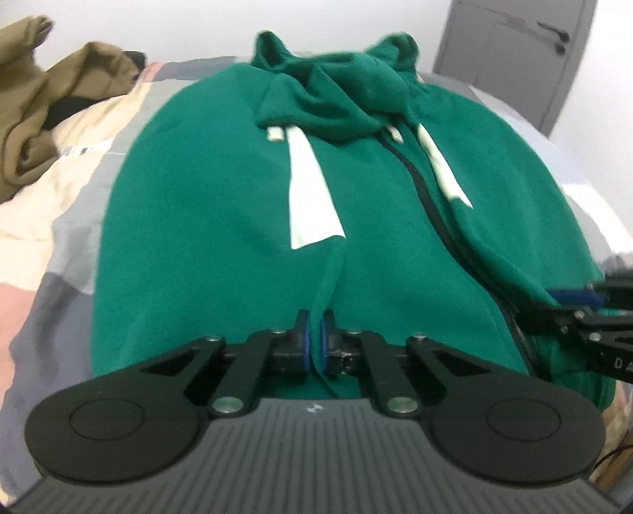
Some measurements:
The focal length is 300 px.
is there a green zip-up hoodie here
Yes
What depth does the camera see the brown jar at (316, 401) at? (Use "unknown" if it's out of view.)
unknown
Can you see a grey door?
Yes
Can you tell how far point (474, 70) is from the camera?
114.0 cm
